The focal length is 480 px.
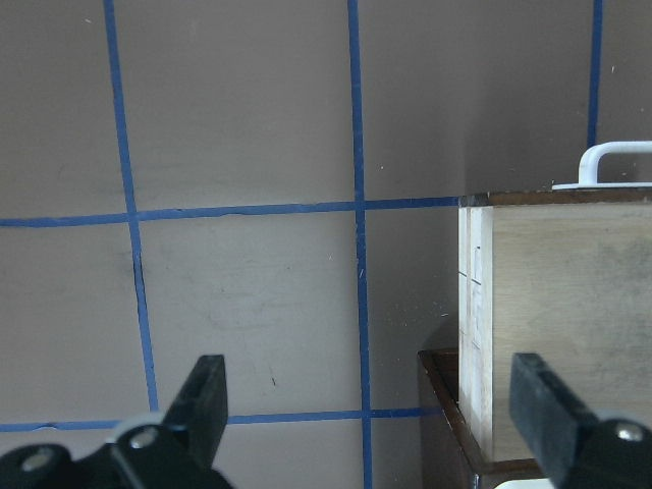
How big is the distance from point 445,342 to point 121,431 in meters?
0.377

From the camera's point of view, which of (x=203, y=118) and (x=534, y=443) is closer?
(x=534, y=443)

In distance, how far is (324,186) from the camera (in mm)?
492

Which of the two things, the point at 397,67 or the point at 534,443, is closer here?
the point at 534,443

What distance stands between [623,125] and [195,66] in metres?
0.438

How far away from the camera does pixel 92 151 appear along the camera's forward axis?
1.592 ft

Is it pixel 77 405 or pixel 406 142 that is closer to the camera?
pixel 406 142

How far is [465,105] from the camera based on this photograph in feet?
1.574

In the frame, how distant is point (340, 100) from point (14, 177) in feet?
1.131

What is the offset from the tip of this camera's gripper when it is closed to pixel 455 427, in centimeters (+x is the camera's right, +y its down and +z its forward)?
(8.3, 10.4, 21.0)

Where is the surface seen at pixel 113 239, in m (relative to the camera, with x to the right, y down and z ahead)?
(-0.232, -0.004, 0.501)

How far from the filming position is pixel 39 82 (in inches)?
18.64

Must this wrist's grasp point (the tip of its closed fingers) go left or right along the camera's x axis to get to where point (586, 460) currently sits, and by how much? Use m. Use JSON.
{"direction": "right", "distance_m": 0.035}

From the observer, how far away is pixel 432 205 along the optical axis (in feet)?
1.628

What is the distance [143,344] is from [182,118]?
0.247 metres

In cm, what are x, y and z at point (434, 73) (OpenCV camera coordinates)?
(10.0, -16.9, 47.5)

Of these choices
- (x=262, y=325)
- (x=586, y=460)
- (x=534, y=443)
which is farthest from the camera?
(x=262, y=325)

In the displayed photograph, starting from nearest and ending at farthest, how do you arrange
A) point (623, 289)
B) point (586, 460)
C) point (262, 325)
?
point (586, 460) < point (623, 289) < point (262, 325)

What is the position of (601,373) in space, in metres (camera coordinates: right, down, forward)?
(0.223, 0.108, 0.395)

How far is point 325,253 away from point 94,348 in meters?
0.275

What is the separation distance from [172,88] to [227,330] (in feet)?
0.845

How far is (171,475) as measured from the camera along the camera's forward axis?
0.081m

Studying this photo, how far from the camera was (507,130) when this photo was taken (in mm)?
484

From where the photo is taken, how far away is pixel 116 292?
510 mm

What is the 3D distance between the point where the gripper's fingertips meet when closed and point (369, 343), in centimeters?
37.0

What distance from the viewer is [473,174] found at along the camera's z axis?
49.1 centimetres

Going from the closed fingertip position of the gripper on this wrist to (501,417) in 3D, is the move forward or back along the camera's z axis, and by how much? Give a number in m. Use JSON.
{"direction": "forward", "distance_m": 0.242}
